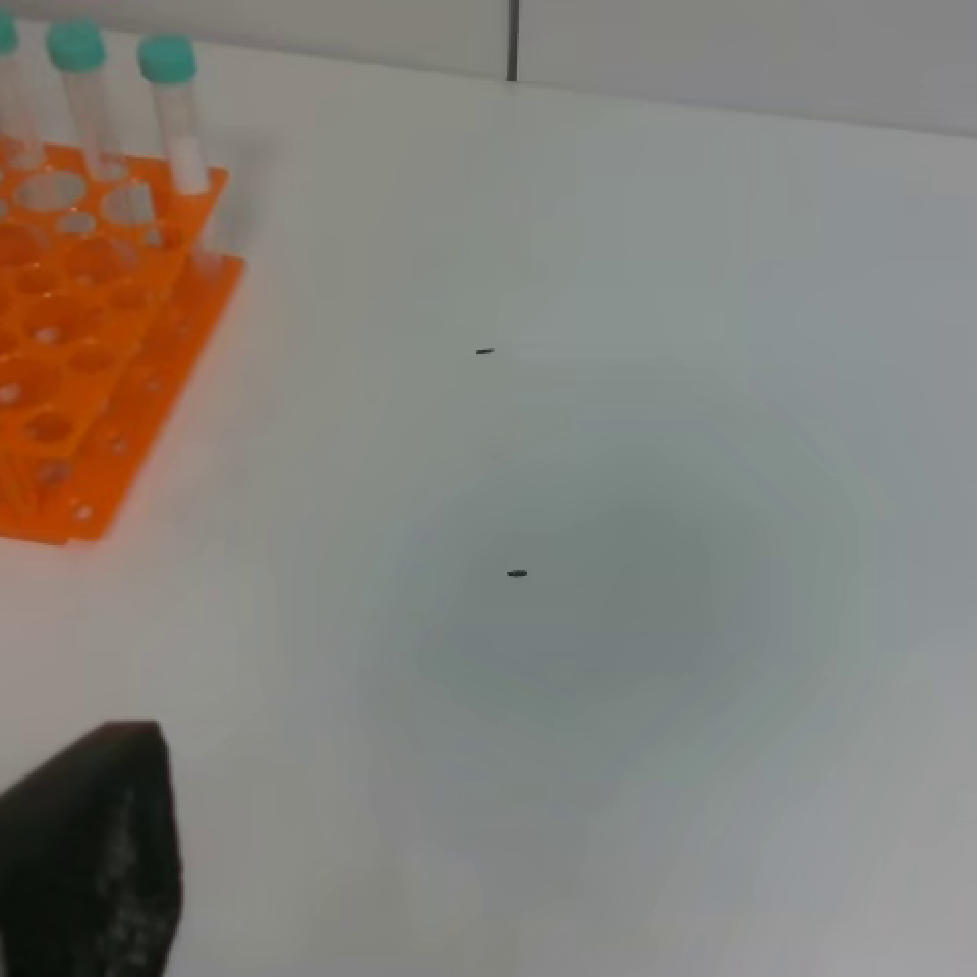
(1) How far forward must the end effector still travel before its fingertips draw level with the rack at (47, 347)?
Solution: About 34.4 centimetres.
(2) For alignment with the rack at (47, 347), what lateral step should the arm take?
Solution: That's 18.5 centimetres to the left.
